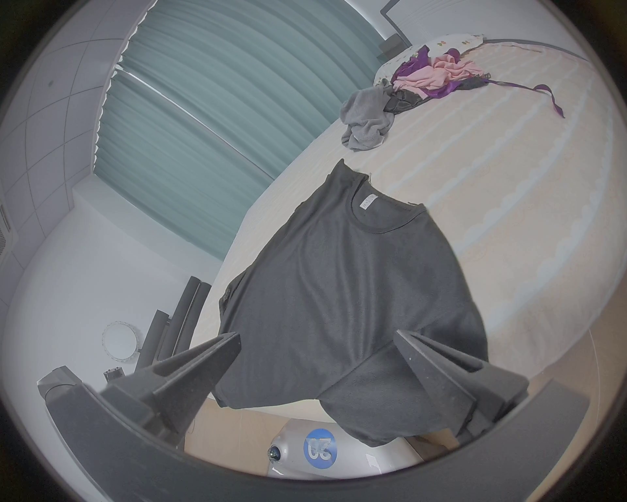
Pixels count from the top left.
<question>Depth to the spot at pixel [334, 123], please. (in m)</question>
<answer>0.986</answer>
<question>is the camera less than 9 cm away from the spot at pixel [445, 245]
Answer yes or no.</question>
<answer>No.</answer>
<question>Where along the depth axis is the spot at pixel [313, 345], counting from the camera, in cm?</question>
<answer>20.7</answer>
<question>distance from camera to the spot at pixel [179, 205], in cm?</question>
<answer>180.3</answer>
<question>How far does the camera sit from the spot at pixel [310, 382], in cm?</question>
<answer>17.8</answer>
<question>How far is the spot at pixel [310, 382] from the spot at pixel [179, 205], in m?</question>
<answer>2.497</answer>
